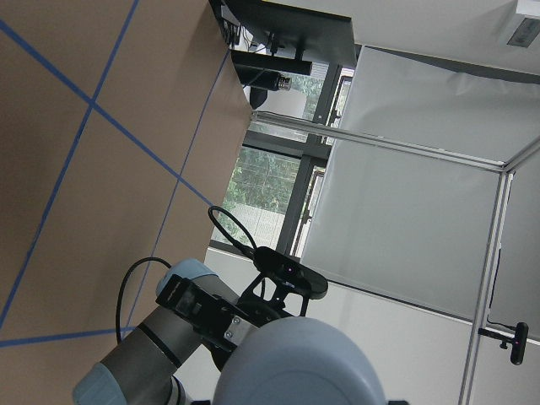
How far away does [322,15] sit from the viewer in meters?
0.931

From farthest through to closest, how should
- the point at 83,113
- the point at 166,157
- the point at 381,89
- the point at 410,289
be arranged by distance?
the point at 381,89
the point at 410,289
the point at 166,157
the point at 83,113

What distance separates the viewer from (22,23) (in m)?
0.491

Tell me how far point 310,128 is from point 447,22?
1.776 m

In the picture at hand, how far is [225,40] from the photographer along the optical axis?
45.65 inches

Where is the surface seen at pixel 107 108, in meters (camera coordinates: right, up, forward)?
(-0.286, 0.169, 0.690)

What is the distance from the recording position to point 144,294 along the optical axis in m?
1.013

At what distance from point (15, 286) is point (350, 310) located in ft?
7.058

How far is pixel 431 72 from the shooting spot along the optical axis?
2.971 metres

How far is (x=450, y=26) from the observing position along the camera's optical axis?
261.4cm

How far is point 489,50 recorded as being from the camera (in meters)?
2.753

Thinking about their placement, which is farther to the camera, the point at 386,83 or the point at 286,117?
the point at 386,83

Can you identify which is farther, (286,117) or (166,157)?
(286,117)

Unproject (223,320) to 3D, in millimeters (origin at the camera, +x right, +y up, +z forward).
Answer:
(-40, -99, 334)

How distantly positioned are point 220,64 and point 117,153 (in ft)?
1.552

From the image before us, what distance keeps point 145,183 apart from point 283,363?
2.545 ft

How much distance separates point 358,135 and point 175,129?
0.732m

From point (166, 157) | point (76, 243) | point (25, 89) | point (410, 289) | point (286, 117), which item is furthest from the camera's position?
point (410, 289)

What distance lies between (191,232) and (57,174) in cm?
61.6

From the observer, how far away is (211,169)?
48.33 inches

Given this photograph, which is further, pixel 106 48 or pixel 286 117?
pixel 286 117

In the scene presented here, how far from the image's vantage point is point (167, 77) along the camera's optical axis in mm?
850

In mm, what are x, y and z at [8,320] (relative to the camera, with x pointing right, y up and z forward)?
(-400, -178, 597)
